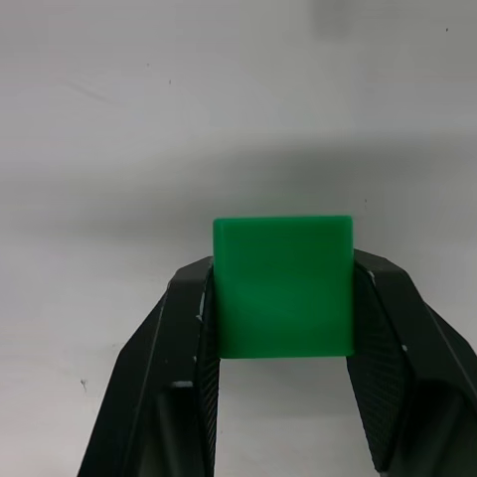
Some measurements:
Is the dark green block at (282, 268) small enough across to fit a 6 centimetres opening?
yep
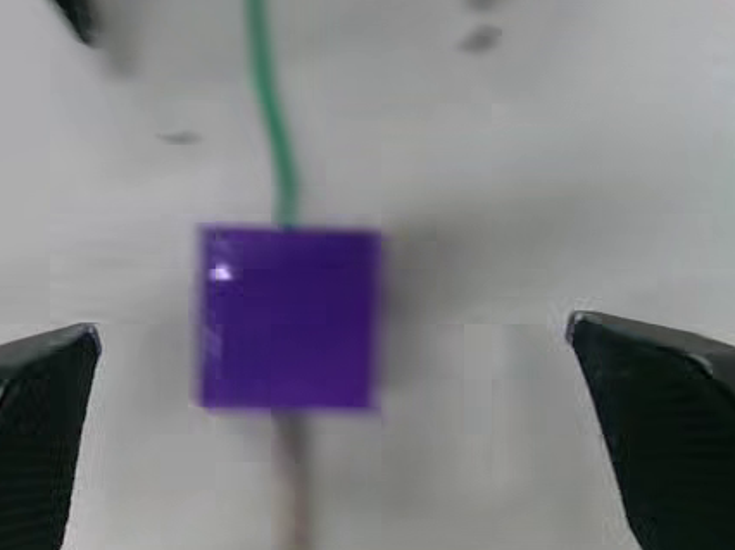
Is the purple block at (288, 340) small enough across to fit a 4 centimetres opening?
yep
